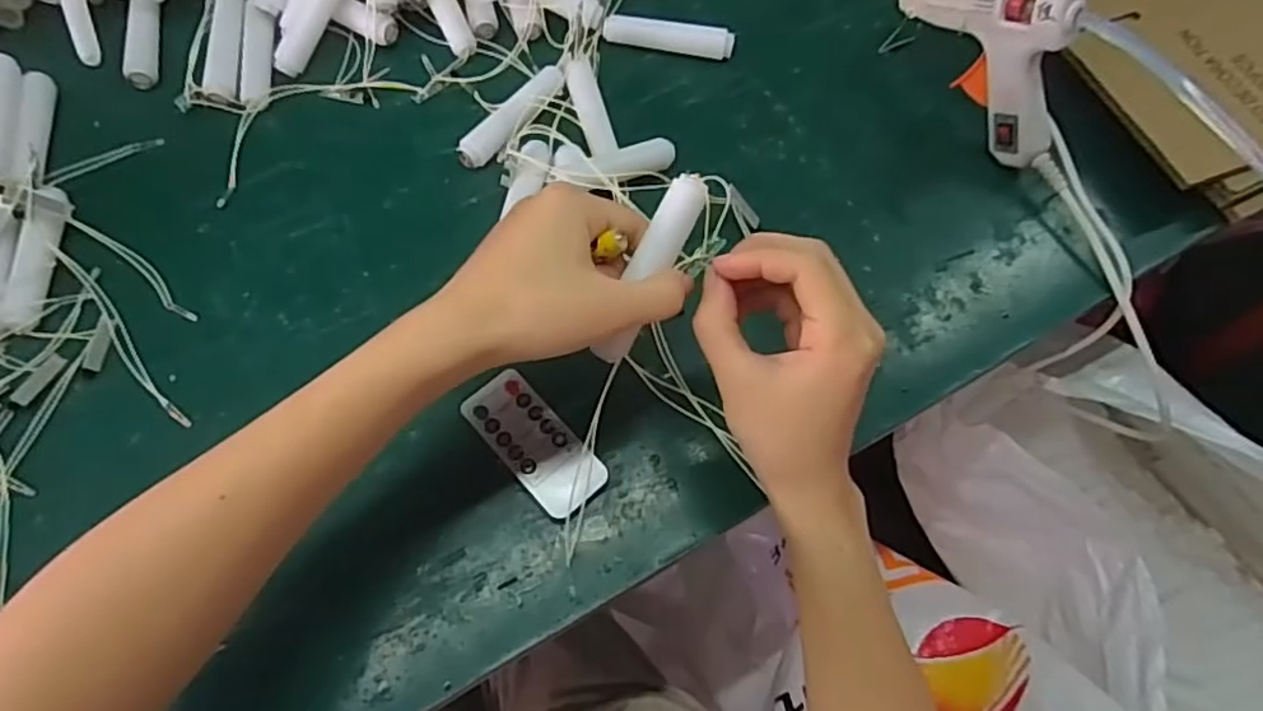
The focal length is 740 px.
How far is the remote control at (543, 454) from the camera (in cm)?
39.1
